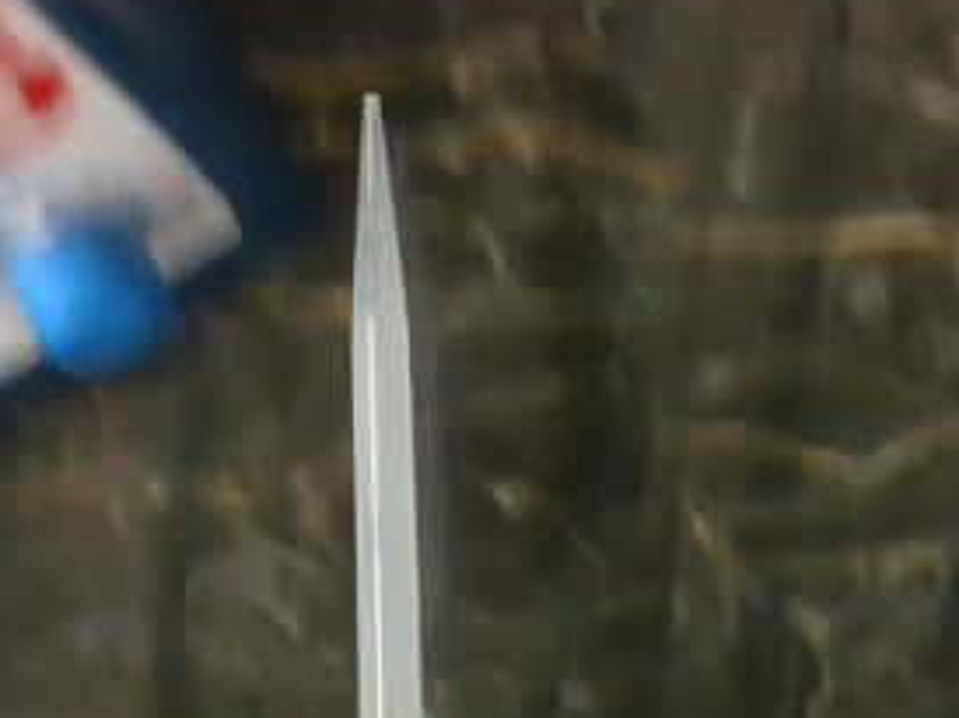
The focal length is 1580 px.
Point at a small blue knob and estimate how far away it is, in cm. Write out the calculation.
Location: (96, 292)
Edges: (61, 230), (128, 364)
Apparent size = sqrt((128 - 61)^2 + (364 - 230)^2) = 150 px
Actual size: about 2.3 cm
Distance = focal length * actual size / apparent size = 1580 * 2.3 / 150 = 24.2 cm
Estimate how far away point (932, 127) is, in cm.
31.4
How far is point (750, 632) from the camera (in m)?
0.33
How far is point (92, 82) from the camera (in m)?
0.21
